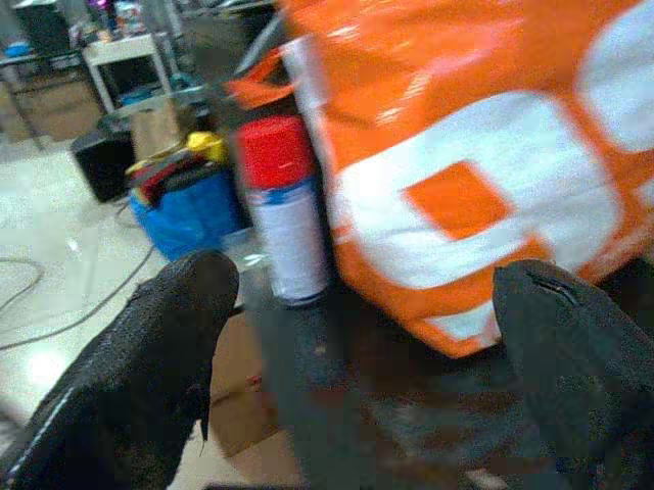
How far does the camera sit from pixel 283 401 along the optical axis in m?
0.37

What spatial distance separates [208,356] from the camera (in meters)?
0.08

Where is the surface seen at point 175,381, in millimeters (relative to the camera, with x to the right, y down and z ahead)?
(-27, 23, 71)

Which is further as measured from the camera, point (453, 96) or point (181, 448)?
point (453, 96)

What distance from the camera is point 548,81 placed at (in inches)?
9.99

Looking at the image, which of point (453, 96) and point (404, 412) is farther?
point (404, 412)

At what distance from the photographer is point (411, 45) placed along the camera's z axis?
0.794ft

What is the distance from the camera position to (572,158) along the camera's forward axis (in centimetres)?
28.6

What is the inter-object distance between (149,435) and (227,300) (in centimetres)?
3.6

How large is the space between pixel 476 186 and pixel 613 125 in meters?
0.10

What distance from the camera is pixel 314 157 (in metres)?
0.38

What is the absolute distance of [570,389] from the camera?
72 mm

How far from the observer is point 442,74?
0.803 ft

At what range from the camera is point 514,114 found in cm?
26.0

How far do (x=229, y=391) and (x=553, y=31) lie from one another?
2.680 ft

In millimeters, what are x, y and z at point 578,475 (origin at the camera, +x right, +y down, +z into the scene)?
(41, 38, 69)

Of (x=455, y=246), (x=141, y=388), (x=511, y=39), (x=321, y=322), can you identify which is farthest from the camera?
(x=321, y=322)

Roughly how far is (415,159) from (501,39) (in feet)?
0.27

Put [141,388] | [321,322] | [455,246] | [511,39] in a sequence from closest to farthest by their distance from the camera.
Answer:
[141,388]
[511,39]
[455,246]
[321,322]

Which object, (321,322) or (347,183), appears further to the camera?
(321,322)

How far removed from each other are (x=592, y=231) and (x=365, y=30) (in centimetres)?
23.7

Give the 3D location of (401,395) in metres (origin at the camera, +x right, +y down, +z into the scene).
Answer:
(0.060, 0.127, 0.353)

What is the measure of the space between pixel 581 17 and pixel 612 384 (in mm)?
255
